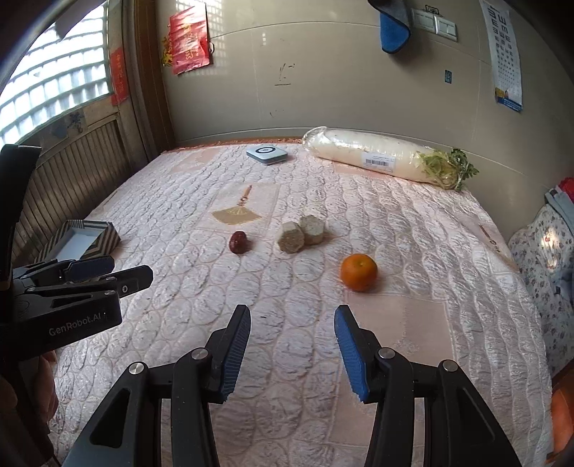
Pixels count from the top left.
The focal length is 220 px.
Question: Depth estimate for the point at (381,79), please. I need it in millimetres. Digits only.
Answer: 482

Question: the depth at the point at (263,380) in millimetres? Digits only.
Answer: 142

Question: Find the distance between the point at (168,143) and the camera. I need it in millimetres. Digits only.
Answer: 704

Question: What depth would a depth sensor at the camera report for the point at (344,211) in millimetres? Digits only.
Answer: 284

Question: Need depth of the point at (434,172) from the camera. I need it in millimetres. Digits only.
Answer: 293

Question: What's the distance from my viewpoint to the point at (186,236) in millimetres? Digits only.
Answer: 267

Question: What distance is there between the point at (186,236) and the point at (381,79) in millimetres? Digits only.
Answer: 707

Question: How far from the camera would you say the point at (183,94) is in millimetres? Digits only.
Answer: 596

